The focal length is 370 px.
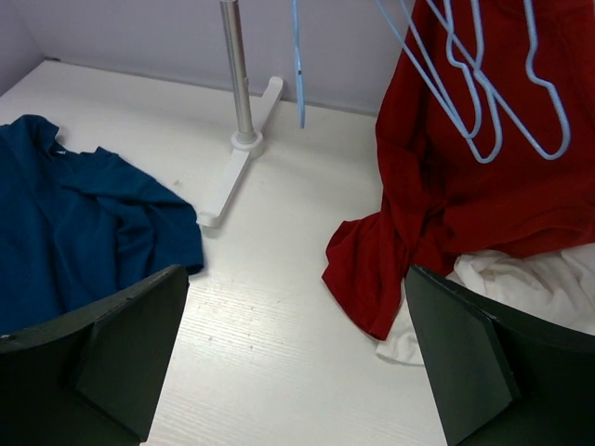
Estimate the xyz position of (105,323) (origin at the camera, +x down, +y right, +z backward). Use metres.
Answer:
(0.025, -0.046, -0.088)

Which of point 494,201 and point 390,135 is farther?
point 390,135

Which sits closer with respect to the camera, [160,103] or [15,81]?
[160,103]

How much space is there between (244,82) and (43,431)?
0.529 m

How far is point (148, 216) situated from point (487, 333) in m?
0.545

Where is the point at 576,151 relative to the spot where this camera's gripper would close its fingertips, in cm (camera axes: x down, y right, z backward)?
(-7.7, 22.7, -14.1)

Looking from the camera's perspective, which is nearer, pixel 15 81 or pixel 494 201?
pixel 494 201

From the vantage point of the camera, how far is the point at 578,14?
0.276 meters

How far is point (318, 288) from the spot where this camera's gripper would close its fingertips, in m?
0.355

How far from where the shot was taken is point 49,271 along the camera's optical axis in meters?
0.495

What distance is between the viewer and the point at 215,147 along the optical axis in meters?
0.662

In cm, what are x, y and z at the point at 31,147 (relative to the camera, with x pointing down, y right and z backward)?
(-12.7, -44.9, -61.8)

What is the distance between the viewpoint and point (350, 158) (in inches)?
25.13

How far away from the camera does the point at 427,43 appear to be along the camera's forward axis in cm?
50.0

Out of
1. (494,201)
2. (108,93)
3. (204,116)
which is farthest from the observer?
(108,93)

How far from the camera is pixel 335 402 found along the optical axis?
413 millimetres

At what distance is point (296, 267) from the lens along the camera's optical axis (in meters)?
0.516

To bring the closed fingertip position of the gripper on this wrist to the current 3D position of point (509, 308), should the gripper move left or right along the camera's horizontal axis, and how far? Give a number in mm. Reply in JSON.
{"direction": "right", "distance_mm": 55}

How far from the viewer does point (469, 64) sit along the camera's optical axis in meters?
0.406

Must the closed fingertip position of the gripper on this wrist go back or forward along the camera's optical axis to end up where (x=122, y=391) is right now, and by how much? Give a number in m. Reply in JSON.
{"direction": "back", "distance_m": 0.053}

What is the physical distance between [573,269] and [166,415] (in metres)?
0.467

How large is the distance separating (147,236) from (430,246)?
1.308ft

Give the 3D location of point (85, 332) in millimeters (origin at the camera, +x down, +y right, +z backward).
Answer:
(25, -47, -81)

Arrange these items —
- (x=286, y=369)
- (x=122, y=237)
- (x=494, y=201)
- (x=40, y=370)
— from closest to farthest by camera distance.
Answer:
(x=40, y=370), (x=494, y=201), (x=286, y=369), (x=122, y=237)

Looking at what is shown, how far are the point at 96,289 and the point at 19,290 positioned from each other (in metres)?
0.105

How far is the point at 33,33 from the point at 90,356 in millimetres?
1034

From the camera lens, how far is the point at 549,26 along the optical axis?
11.75 inches
